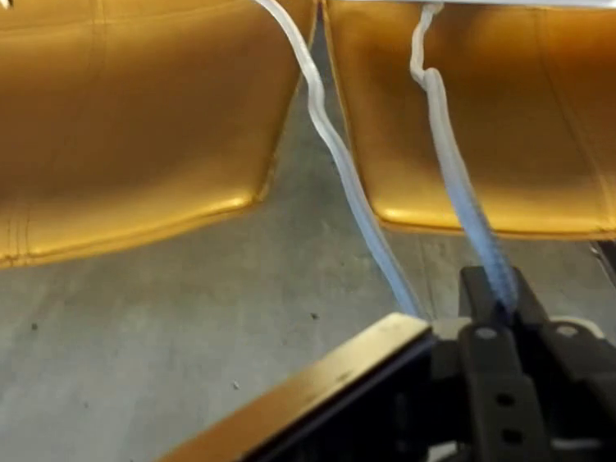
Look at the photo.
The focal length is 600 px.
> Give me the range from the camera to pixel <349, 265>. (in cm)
I'd say 53.6 cm.
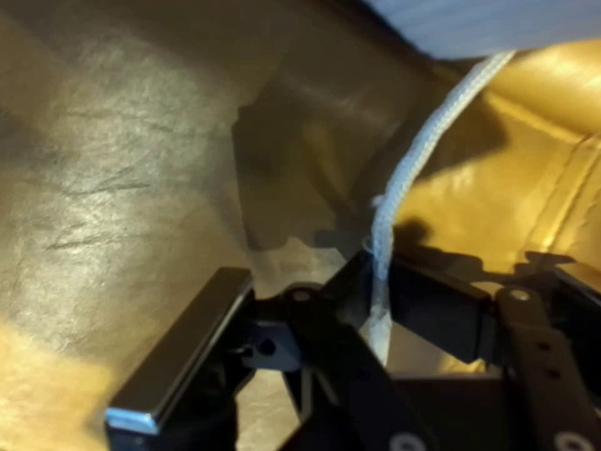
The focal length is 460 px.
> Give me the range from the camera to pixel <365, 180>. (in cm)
I'd say 16.8 cm.
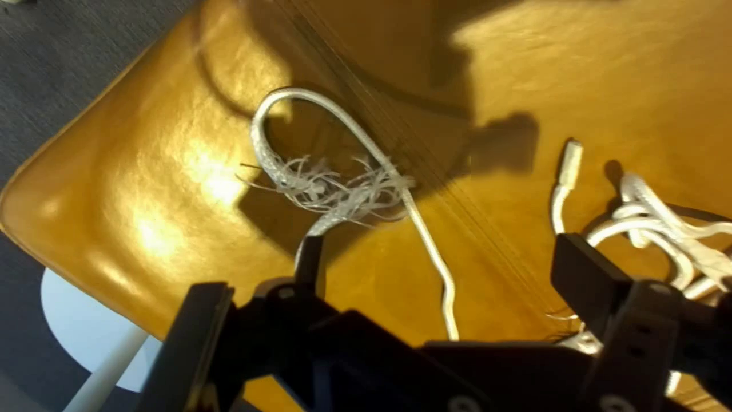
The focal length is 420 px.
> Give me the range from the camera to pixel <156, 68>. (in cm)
I'd say 23.4 cm.
